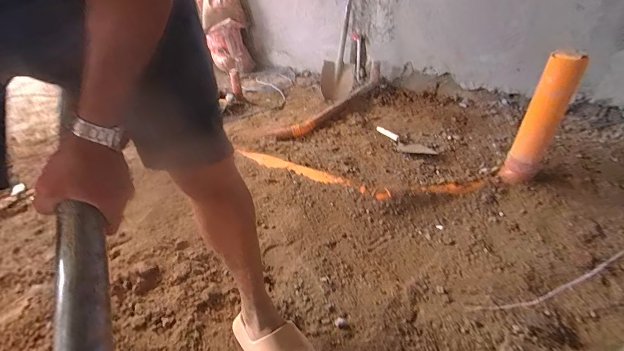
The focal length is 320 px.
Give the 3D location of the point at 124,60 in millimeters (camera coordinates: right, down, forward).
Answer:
(-207, -127, 347)

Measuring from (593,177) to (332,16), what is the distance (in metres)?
1.75

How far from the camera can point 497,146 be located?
1.46 m

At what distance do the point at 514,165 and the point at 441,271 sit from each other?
0.61m

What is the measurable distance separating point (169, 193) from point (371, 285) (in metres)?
0.83

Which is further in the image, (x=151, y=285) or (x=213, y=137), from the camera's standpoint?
(x=151, y=285)

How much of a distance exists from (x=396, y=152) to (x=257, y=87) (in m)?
1.25

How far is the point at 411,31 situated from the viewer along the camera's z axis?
200.8 cm

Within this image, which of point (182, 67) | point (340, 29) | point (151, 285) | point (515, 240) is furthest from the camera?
point (340, 29)

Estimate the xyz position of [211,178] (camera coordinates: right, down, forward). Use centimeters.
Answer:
(-15.9, 0.5, 49.5)

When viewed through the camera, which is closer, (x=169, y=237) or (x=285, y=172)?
(x=169, y=237)

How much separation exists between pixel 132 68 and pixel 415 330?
2.531ft

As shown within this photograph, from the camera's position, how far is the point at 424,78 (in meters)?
2.08

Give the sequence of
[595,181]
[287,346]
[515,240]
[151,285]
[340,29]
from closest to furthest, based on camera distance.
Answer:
[287,346]
[151,285]
[515,240]
[595,181]
[340,29]

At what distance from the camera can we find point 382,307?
79.7 centimetres

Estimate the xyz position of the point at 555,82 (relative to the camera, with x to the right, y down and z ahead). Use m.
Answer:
(0.809, -0.310, 1.047)

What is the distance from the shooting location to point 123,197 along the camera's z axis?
40.5 cm

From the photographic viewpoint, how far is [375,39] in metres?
2.13

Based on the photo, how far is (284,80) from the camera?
2.48 metres

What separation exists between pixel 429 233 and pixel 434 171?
349mm

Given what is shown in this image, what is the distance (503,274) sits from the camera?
891 mm

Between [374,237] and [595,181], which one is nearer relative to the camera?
[374,237]

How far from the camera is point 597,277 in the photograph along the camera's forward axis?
34.06 inches
